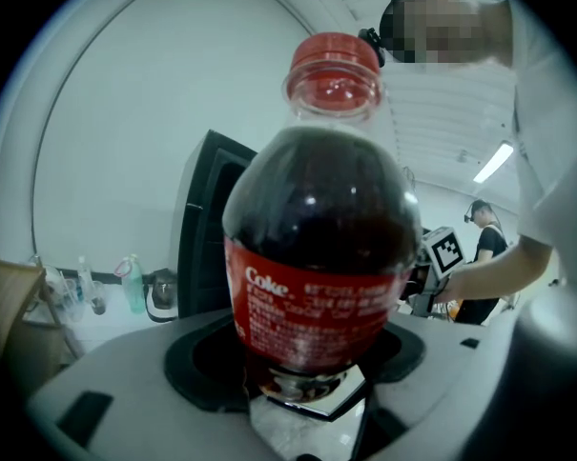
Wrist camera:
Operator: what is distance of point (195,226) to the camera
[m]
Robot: 0.195 m
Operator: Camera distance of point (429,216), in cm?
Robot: 239.1 cm
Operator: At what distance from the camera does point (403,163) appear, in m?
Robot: 2.566 m
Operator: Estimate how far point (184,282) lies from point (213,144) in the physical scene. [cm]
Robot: 21.5 cm
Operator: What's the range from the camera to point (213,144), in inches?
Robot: 7.0 in
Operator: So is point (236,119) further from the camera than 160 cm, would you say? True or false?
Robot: false
